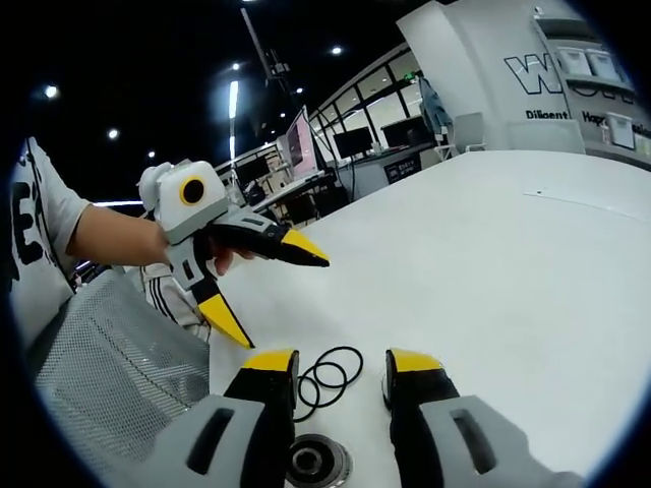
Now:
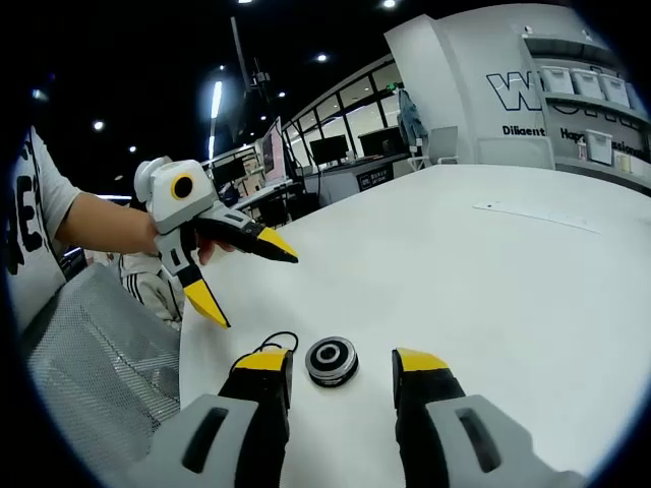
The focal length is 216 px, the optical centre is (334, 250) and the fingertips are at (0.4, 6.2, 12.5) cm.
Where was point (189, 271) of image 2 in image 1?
[204, 286]
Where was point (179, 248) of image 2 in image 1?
[192, 259]
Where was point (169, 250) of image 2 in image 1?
[181, 262]
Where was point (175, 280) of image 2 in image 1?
[189, 295]
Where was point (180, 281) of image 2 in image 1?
[194, 296]
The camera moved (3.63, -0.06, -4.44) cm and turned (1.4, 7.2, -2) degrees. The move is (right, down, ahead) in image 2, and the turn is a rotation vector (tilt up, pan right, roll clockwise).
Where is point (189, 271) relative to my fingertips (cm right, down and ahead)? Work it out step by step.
Match in image 1: (204, 286)
Lens distortion: too large to triangulate
Estimated depth: about 16.2 cm
Right of the camera: about -13.0 cm
Down from the camera: about 1.9 cm
Offset = (right, down, depth) - fingertips = (-13.0, 1.9, 16.2) - (0.4, 6.2, 12.5) = (-13.4, -4.3, 3.7) cm
Between the fingers? no
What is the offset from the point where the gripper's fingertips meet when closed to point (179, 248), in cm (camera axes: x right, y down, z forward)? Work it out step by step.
Match in image 1: (192, 259)
Lens distortion: too large to triangulate
Estimated depth: about 17.7 cm
Right of the camera: about -15.6 cm
Down from the camera: about -0.2 cm
Offset = (right, down, depth) - fingertips = (-15.6, -0.2, 17.7) - (0.4, 6.2, 12.5) = (-16.0, -6.4, 5.2) cm
Between the fingers? no
